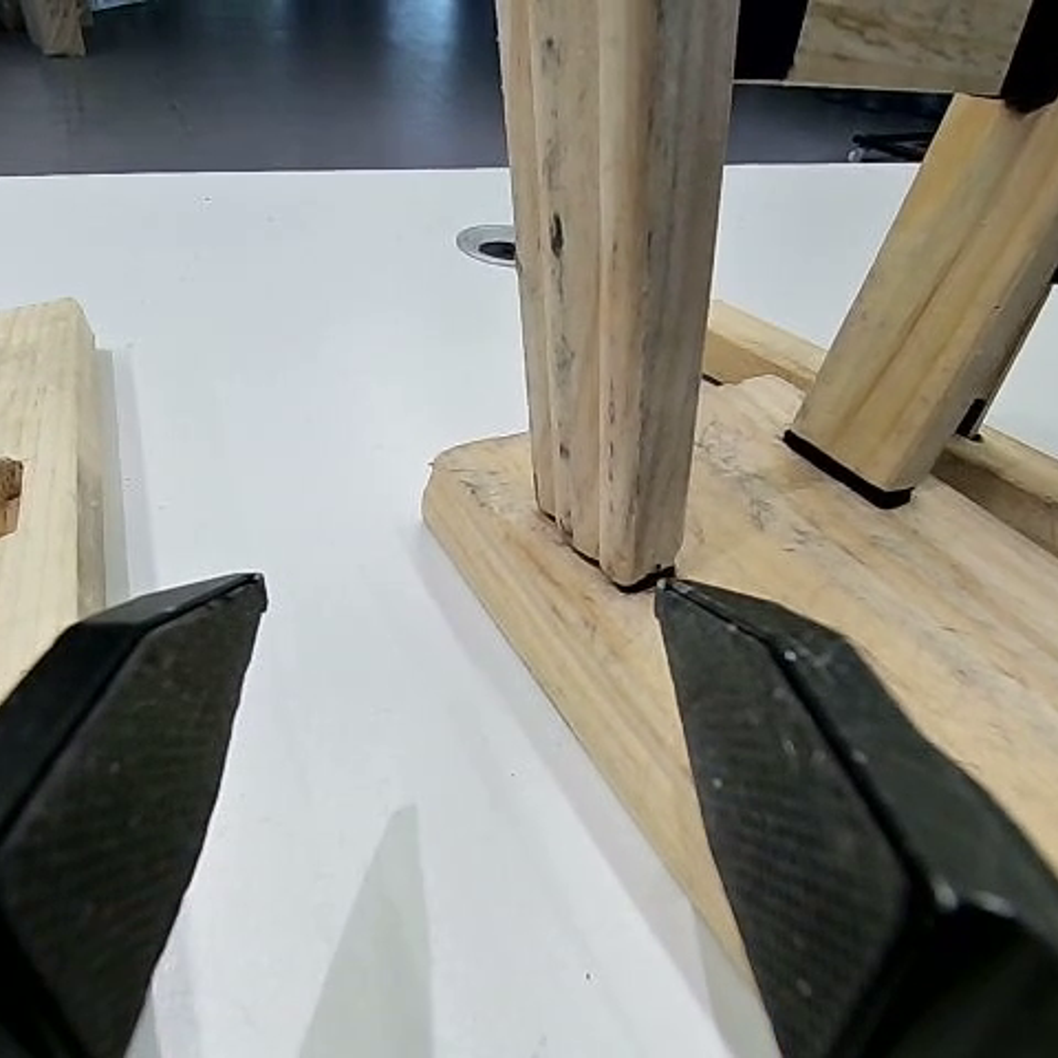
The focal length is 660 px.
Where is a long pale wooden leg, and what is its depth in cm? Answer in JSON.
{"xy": [1008, 188], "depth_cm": 15.1}
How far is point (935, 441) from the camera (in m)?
0.18
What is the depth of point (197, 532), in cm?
19.6
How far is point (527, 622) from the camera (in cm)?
16.6
